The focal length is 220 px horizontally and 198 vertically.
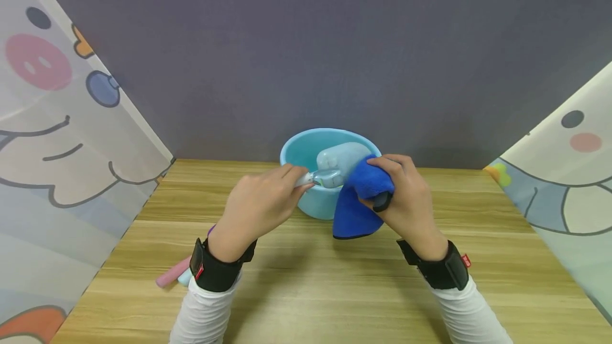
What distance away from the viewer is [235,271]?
27.7 cm

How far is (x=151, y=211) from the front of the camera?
55.2 cm

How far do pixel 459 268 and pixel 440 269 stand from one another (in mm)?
30

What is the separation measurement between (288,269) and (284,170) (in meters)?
0.288

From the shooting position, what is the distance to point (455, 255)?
29.8cm

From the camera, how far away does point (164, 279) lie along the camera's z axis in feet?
1.348

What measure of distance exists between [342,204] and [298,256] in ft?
0.623

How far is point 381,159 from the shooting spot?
297mm

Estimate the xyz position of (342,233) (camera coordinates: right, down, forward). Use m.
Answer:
(0.065, 0.129, 0.408)

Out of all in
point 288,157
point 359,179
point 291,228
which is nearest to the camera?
point 359,179

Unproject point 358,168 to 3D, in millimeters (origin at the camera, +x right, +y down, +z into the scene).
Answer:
(72, -5, 309)

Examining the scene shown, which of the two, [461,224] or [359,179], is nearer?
[359,179]

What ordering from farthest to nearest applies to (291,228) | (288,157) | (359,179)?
(291,228)
(288,157)
(359,179)

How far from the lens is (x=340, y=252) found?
48.4 cm

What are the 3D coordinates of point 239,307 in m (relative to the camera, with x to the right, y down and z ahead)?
(-0.129, 0.282, 0.403)

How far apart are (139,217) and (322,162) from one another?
0.517 metres

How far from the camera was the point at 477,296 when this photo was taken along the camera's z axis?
11.92 inches

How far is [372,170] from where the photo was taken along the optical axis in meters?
0.296

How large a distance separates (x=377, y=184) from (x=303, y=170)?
9.9cm

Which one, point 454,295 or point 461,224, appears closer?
point 454,295

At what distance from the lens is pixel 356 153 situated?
12.46 inches

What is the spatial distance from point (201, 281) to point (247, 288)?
18.9 centimetres
